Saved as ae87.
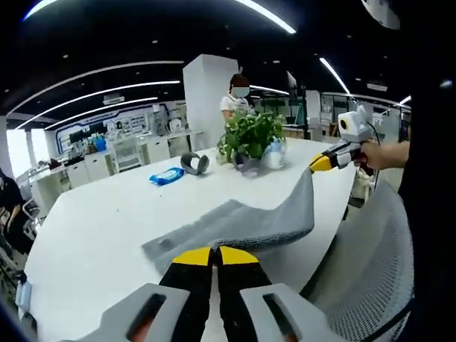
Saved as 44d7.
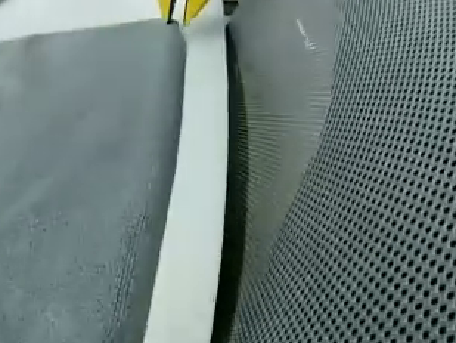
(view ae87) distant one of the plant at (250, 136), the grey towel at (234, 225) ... the plant
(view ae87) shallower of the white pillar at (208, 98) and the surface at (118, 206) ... the surface at (118, 206)
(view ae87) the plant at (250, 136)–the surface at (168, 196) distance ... 49.4 centimetres
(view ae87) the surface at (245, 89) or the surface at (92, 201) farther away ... the surface at (245, 89)
